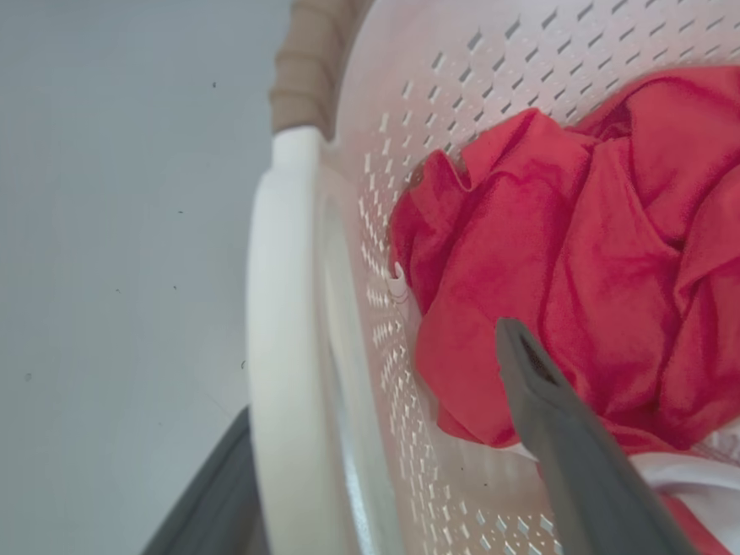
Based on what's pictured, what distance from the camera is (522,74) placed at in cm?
13.8

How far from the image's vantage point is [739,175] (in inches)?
4.91

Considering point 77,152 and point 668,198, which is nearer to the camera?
point 668,198

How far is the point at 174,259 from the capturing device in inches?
8.30

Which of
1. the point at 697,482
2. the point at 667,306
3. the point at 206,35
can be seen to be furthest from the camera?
the point at 206,35

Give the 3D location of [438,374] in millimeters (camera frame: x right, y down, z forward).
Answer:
(28, 40, 164)

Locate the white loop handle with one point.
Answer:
[278, 316]

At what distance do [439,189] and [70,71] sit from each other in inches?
7.54

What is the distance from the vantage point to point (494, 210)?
6.35 inches

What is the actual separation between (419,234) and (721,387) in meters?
0.120

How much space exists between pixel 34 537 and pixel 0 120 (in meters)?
0.208

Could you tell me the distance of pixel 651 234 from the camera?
0.464 feet

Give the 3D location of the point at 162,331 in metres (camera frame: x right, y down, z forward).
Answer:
(-0.100, 0.026, 0.212)

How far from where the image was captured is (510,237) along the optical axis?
162mm

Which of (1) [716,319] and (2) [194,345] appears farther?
(2) [194,345]

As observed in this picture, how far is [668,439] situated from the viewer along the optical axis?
13.5 cm

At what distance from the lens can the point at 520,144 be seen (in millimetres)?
157

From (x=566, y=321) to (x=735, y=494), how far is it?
0.074m
